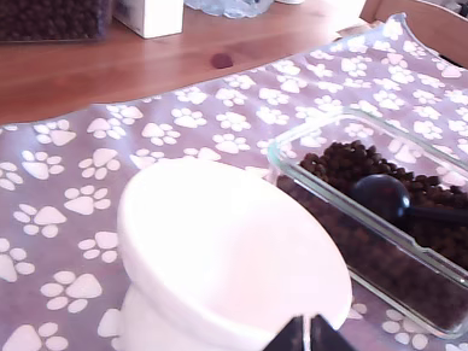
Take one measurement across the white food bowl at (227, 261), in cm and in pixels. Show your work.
Physical span ≈ 12.3 cm
Edge pixels: (121, 318), (305, 211)
Span in pixels = √((305 - 121)² + (318 - 211)²) = 213 px
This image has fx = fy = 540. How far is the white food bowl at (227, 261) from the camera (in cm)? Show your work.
Distance from the camera = focal length · physical span / span in pixels = 540 · 12.3 / 213 = 31.2 cm
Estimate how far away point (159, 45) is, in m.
0.618
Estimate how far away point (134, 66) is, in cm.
56.6
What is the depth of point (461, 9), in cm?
142.6
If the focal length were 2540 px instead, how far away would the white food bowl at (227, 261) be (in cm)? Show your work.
Distance from the camera = focal length · physical span / span in pixels = 2540 · 12.3 / 213 = 146.7 cm
